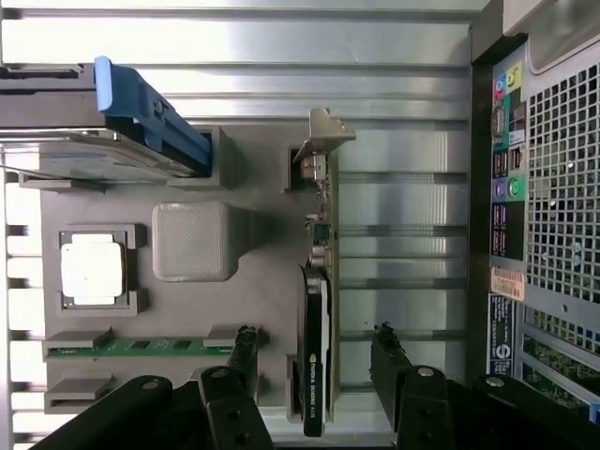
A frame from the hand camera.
- straight-line distance the gpu located at 316,374 to the point at 526,164: 17.3 cm
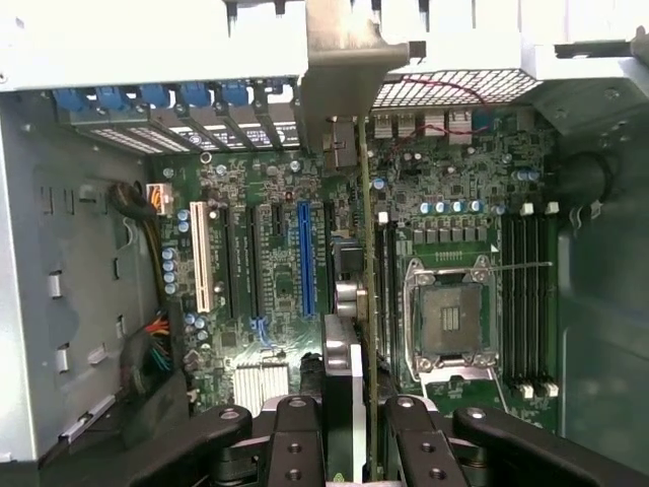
- straight-line distance the point at 411,236 to the motherboard located at 264,194: 12.3 cm
